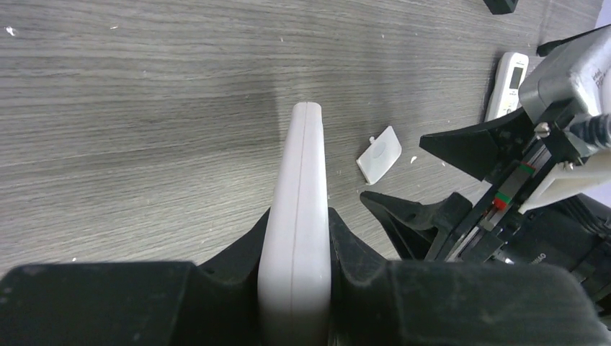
Which is farther away in this picture, the spot at (226, 154) or the spot at (457, 61)?
=> the spot at (457, 61)
What's the camera depth reading for the spot at (361, 50)?
=> 23.9 centimeters
Say how far the spot at (421, 195) is from the spot at (226, 154).
=> 24.5 centimeters
Give an estimate of the distance between the spot at (457, 61) and the spot at (361, 50).
=> 14.7 centimeters
